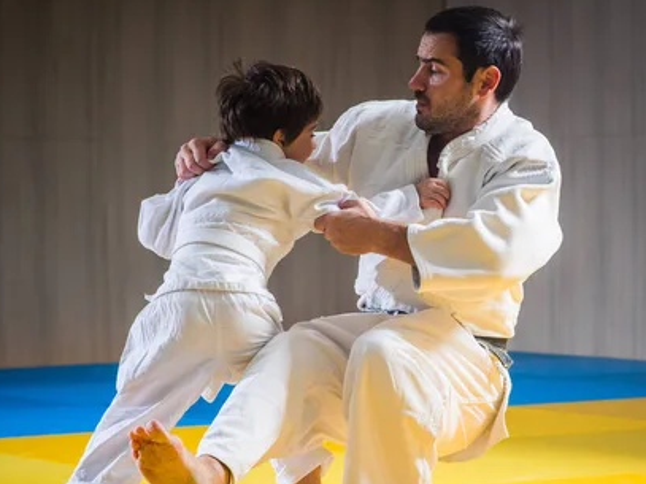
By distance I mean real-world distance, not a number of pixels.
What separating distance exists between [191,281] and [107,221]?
13.9 metres

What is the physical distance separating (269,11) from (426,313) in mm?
15148

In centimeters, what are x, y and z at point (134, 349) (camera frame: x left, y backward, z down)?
(44, -737, 25)

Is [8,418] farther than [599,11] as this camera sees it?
No

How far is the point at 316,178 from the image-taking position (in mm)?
7506

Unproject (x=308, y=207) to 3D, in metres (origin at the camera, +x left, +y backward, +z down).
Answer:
(0.03, -7.43, -0.08)

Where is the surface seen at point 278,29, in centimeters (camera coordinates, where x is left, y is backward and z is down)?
(31, -2245, -150)

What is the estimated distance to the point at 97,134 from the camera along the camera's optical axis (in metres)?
21.1

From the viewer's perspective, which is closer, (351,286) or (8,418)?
(8,418)

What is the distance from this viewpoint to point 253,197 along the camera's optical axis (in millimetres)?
7436

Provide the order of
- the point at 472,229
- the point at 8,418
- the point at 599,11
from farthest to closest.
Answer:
the point at 599,11 → the point at 8,418 → the point at 472,229

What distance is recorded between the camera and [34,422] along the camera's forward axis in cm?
1450

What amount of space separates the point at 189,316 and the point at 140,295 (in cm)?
1419

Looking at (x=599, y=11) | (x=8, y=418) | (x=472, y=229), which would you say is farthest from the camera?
(x=599, y=11)

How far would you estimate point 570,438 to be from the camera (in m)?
12.7

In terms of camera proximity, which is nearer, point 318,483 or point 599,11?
point 318,483

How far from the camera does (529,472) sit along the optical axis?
10.8m

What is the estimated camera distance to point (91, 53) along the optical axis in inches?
828

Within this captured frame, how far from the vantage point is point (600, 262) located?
21240 millimetres

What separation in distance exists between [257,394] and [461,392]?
2.10 ft

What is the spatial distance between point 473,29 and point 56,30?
517 inches

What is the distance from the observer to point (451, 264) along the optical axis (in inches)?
276

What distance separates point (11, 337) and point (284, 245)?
1311 centimetres
